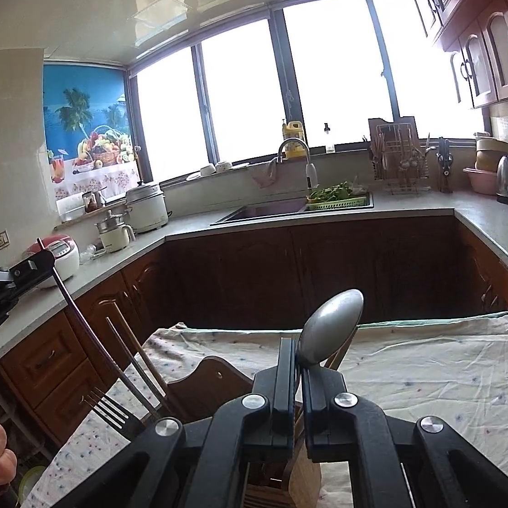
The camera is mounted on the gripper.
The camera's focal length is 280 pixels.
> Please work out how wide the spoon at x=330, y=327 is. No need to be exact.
about 17 millimetres
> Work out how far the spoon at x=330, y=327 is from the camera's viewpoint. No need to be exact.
about 102 millimetres
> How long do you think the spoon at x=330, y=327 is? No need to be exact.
about 36 millimetres
